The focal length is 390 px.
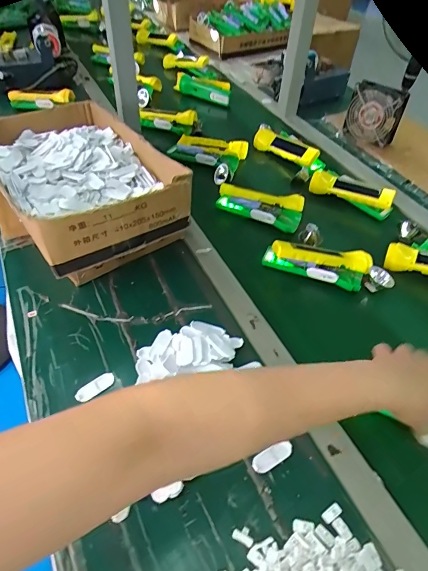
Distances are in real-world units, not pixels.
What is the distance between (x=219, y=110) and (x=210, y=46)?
734 mm

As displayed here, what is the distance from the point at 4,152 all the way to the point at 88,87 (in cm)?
121.5

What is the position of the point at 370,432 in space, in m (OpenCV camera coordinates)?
(0.209, 0.195, 0.515)

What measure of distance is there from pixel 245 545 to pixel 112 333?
0.314m

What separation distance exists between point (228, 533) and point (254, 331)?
260mm

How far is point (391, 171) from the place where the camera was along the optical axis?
3.115ft

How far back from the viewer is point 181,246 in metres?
0.704

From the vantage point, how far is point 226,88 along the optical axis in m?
1.362

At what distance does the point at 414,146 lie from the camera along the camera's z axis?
1.060m

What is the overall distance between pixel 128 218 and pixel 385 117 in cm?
82.2

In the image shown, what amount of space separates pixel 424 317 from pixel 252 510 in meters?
0.451

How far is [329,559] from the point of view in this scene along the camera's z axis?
0.370 meters

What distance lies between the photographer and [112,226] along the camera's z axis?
506mm

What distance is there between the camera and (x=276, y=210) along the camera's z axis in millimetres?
770

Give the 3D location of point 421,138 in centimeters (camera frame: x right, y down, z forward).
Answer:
(58.6, -41.5, 109.2)

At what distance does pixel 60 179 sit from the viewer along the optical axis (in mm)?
686

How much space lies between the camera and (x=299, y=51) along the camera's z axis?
1.103 metres

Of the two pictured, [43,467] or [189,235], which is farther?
[189,235]

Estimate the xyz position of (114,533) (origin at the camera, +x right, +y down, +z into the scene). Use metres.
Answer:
(-0.101, 0.252, 0.393)

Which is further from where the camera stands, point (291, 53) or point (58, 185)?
point (291, 53)

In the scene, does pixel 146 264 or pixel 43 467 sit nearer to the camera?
pixel 43 467

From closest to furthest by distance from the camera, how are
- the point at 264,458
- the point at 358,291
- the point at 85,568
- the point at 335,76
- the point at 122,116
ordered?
the point at 85,568
the point at 264,458
the point at 358,291
the point at 122,116
the point at 335,76

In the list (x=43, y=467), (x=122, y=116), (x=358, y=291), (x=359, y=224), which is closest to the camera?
(x=43, y=467)
